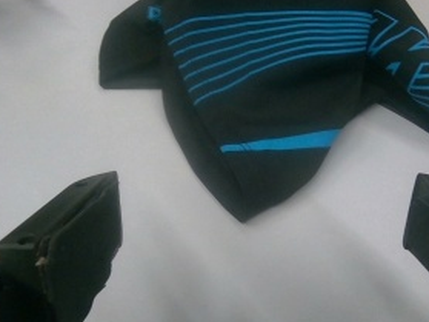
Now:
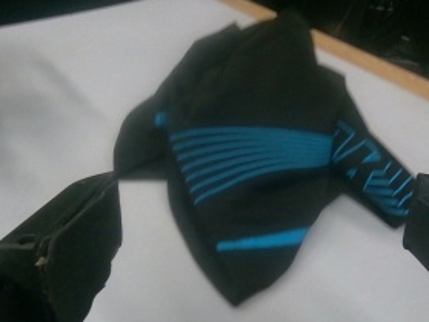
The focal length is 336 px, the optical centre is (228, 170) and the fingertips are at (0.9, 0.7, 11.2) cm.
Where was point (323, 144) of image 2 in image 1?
[358, 25]
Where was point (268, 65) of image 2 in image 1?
out of view
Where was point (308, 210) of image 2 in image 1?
[337, 111]
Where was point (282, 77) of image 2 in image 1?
out of view
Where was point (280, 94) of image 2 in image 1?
out of view
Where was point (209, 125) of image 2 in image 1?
[212, 10]
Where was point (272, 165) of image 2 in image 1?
[292, 53]
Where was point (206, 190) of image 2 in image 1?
[209, 89]
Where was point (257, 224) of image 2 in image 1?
[272, 124]
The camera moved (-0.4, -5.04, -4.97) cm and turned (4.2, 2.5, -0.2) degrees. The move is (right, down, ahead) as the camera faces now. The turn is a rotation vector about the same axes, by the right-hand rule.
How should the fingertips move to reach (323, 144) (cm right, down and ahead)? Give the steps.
Match in image 1: (358, 25)
Lens distortion: small
Without the rotation = (358, 25) rotated by (-4.2, -2.5, 0.2) degrees = (339, 56)
Disparity in y = 56 - 144 = -88 px
Pixels from centre = 56 - 170 = -114 px
Depth = (focal length · move down - pixels from centre · move ahead) / disparity = (336 · (-5.04) - (-114) · (-4.97)) / (-88) = (-1693.44 - 566.58) / (-88) = -2260.02 / (-88) = 25.7 cm
Right of the camera = (x - centre x) · depth / focal length = (323 - 228) · 25.7 / 336 = 7.3 cm
Down from the camera = (y - centre y) · depth / focal length = (144 - 170) · 25.7 / 336 = -2.0 cm
Offset = (right, down, depth) - fingertips = (7.3, -2.0, 25.7) - (0.9, 0.7, 11.2) = (6.4, -2.7, 14.5) cm
Between the fingers? no
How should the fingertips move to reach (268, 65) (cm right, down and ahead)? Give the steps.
Match in image 1: out of view, so can't triangulate
Depth ≈ 25.4 cm
Right of the camera = (x - centre x) · depth / focal length = (268 - 228) · 25.4 / 336 = 3.0 cm
Down from the camera = (y - centre y) · depth / focal length = (65 - 170) · 25.4 / 336 = -7.9 cm
Offset = (right, down, depth) - fingertips = (3.0, -7.9, 25.4) - (0.9, 0.7, 11.2) = (2.1, -8.6, 14.2) cm
Between the fingers? no
